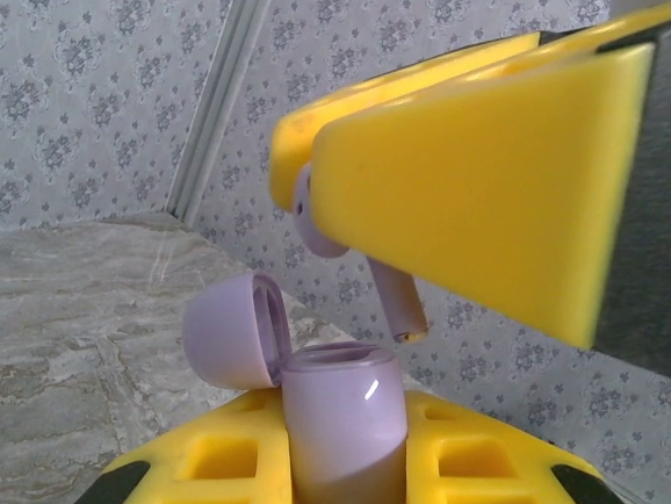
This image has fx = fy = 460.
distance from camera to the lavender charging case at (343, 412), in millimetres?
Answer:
roughly 67 mm
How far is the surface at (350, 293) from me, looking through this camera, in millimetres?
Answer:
roughly 773 mm
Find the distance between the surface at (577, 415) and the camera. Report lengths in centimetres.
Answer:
roughly 65.6 cm
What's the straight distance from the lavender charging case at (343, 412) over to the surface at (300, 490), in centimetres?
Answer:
roughly 1.4 cm
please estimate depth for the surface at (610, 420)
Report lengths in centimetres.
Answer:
roughly 64.0 cm
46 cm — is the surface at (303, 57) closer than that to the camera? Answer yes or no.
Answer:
no
